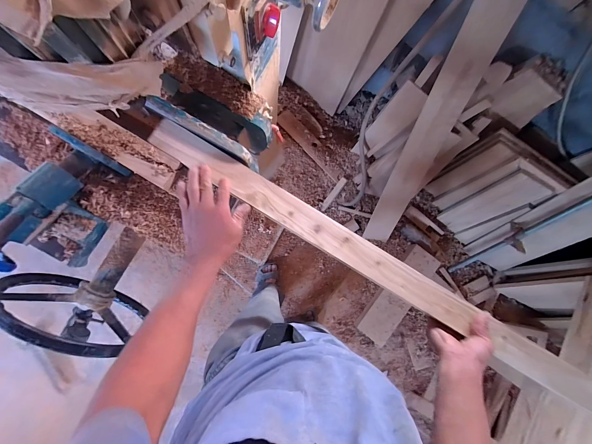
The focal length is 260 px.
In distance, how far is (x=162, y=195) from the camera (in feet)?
1.72

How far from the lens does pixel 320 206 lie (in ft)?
4.46

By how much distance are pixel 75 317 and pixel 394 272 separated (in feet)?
2.20

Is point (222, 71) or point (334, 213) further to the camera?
point (334, 213)

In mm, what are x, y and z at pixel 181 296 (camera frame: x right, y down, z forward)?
(-160, 104, 359)

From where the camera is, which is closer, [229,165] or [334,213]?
[229,165]

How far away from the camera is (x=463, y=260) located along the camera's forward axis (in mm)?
1299

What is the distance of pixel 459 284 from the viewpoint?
1281 millimetres

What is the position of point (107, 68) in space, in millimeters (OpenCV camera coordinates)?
(-193, -157, 263)

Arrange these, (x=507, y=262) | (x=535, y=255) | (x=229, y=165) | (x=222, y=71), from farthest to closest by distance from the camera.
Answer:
(x=507, y=262) → (x=535, y=255) → (x=222, y=71) → (x=229, y=165)

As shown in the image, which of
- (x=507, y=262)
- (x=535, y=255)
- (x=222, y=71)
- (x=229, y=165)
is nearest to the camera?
(x=229, y=165)

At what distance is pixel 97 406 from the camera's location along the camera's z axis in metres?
0.27

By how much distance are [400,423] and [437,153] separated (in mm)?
952

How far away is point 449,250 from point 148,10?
56.77 inches

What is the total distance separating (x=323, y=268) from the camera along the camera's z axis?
1368 mm

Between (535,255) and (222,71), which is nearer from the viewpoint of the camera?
(222,71)

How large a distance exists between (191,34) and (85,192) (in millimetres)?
360

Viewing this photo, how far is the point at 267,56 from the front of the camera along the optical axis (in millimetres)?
589

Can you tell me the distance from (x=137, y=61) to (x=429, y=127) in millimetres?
909

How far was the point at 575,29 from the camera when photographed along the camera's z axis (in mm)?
689

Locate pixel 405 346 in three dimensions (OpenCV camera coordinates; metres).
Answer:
(0.541, 0.616, 1.275)

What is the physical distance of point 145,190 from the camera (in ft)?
1.70

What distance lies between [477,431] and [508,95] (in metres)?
1.00
